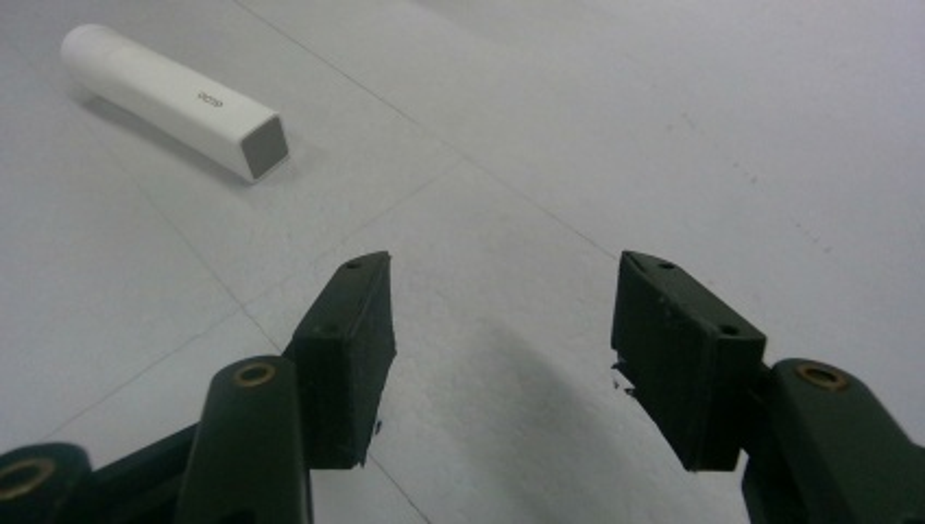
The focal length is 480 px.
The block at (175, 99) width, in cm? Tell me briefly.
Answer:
The block at (175, 99) is approximately 2.3 cm in width.
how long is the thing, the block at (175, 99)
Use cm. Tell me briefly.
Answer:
The estimated length of the block at (175, 99) is 9.1 cm.
